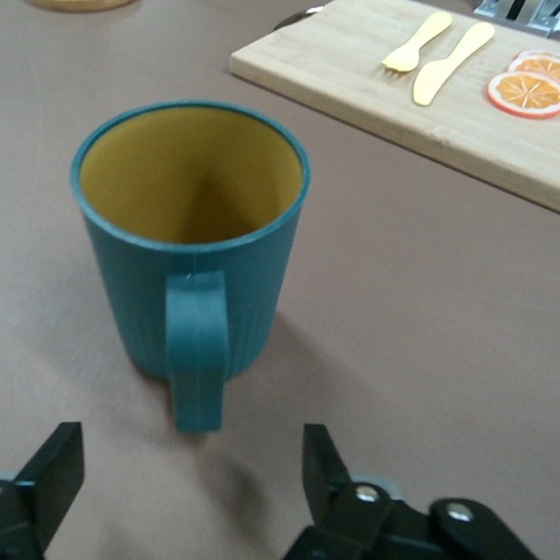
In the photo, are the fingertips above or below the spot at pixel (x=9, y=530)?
above
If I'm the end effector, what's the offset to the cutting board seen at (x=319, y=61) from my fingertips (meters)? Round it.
right by 0.09 m, up by 0.23 m and forward by 0.25 m
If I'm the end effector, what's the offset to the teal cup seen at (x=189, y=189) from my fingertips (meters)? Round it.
left by 0.00 m, up by 0.10 m and forward by 0.06 m
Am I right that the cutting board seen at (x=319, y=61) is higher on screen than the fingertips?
yes
